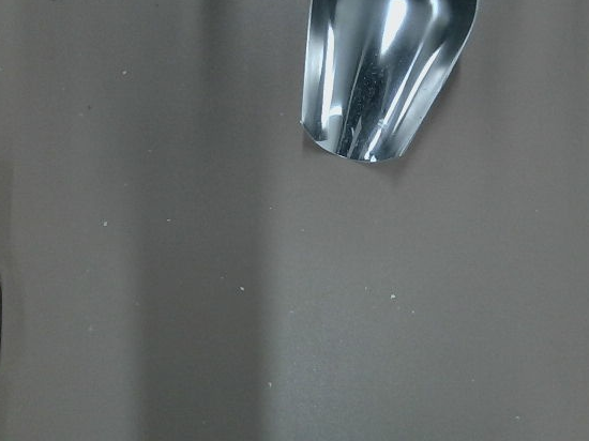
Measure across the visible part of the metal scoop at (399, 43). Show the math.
Physical size ≈ 9.3 cm
Edge pixels: (309, 32), (461, 51)
Size in pixels = √((461 − 309)² + (51 − 32)²) = 153 px
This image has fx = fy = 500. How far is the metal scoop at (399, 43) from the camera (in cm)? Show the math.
Distance from the camera = focal length × physical size / size in pixels = 500 × 9.3 / 153 = 30.4 cm
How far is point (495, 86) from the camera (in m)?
0.328
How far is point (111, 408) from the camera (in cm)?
34.2
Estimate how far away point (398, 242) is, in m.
0.334
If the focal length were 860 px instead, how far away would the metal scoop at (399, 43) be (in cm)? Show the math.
Distance from the camera = focal length × physical size / size in pixels = 860 × 9.3 / 153 = 52.3 cm
